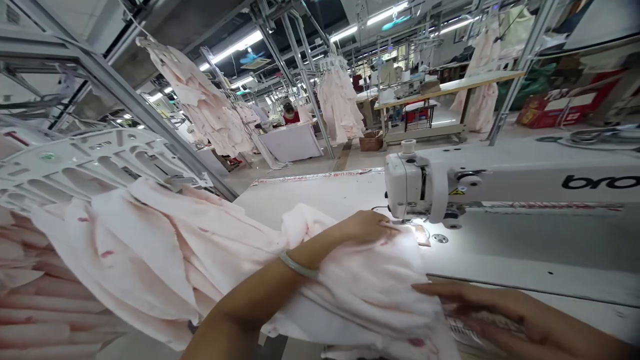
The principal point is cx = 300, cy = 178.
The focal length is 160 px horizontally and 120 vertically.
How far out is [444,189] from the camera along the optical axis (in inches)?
5.99

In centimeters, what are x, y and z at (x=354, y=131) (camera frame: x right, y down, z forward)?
(78.6, -92.2, 228.7)

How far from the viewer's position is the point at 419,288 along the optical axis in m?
0.183

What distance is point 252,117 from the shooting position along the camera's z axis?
8.617 feet

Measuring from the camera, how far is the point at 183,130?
4.169 m

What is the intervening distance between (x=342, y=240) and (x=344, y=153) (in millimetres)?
2532

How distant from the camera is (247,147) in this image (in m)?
2.732

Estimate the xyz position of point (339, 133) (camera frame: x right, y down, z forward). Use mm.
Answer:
(556, -854, 2223)

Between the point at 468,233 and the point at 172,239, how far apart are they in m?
0.536

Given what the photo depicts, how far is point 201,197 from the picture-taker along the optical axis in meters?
0.299

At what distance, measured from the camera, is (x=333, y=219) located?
14.67 inches

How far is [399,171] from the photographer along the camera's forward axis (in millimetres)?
199

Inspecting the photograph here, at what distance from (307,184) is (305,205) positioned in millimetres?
180

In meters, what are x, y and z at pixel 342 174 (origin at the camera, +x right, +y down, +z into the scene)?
(0.162, -0.024, 0.611)

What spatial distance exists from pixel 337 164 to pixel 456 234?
2.131 meters

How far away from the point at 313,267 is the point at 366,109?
12.178 feet

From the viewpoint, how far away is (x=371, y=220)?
0.914 feet

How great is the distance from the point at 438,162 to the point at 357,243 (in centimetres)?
24.7
